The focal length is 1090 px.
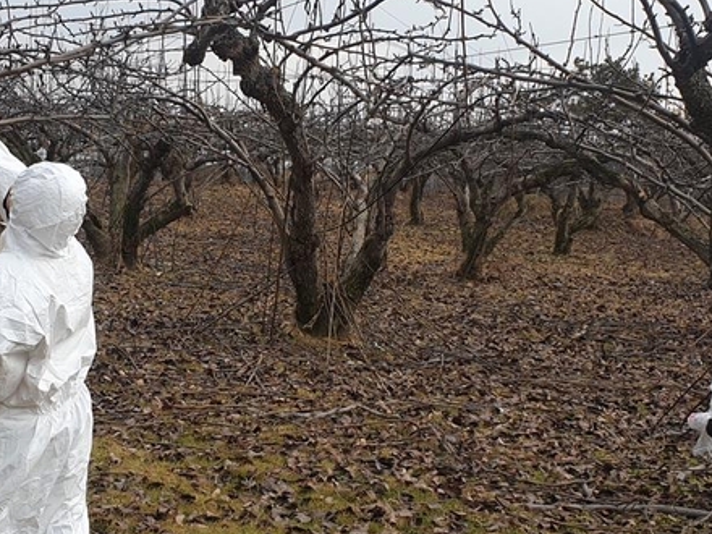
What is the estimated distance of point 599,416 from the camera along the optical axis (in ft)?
27.6

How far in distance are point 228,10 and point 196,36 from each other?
1309 millimetres

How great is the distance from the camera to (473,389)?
29.8 ft

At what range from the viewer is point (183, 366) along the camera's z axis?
9.23 m

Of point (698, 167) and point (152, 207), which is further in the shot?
point (152, 207)

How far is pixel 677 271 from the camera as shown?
1848 centimetres

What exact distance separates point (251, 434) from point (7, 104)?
11.2 m

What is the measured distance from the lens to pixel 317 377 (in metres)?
9.11

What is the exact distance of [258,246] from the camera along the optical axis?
17584 mm

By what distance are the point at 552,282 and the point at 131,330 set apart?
7820 mm

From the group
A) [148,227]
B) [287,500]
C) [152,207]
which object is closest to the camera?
[287,500]

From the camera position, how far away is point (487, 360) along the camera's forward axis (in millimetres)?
10369

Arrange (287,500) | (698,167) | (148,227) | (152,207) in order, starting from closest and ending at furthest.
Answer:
(287,500), (698,167), (148,227), (152,207)

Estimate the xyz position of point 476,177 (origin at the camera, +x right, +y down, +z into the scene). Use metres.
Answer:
(1.80, -1.34, 16.69)

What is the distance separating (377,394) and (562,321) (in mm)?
4920

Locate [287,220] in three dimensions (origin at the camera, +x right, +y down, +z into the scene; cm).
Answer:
(-63, -41, 977)

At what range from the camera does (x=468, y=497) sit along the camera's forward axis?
637cm

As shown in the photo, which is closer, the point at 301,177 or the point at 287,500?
the point at 287,500

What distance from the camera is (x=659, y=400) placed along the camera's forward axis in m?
9.09

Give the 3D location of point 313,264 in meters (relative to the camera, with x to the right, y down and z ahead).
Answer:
(-0.41, -0.02, 10.18)

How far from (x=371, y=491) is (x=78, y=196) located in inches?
130

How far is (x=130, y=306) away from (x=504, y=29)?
7930mm
